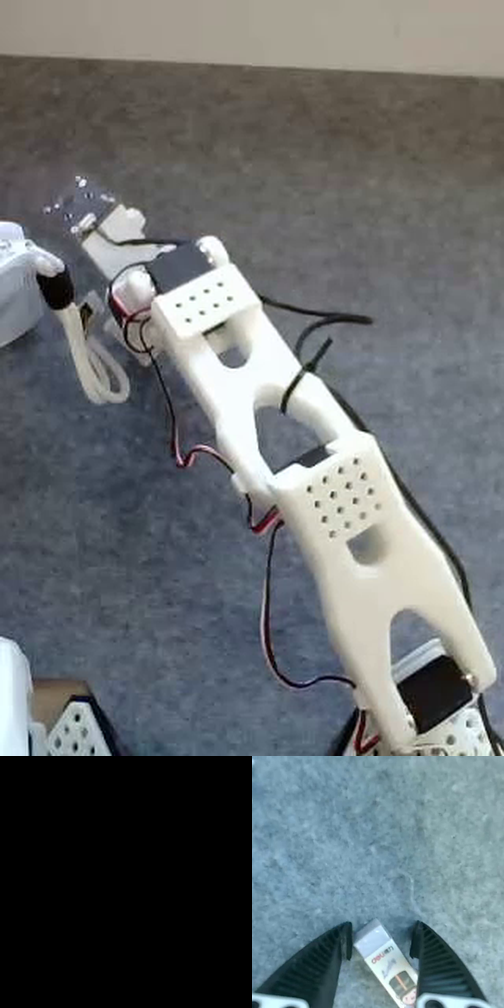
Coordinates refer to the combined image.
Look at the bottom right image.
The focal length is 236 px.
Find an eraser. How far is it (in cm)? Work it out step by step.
Location: (386, 966)
Opposite edges: (375, 977), (404, 956)
Span in pixels = sqrt((404 - 375)**2 + (977 - 956)**2) = 36 px
Physical span ~ 1.6 cm
Depth = focal length * physical span / span in pixels = 236 * 1.6 / 36 = 10.5 cm
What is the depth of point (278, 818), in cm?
11.2
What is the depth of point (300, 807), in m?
0.113
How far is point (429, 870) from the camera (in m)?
0.122
